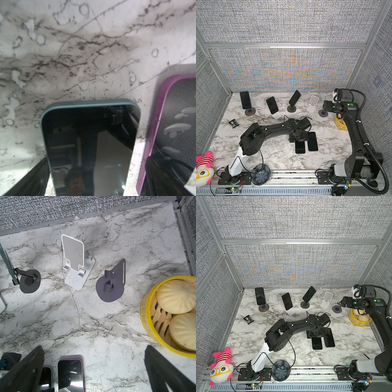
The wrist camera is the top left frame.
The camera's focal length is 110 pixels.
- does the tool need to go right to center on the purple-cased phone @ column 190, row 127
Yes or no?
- Yes.
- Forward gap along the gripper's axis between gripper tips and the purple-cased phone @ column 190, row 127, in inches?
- 0.7 in.
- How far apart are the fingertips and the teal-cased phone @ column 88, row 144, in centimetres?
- 2.1 cm.
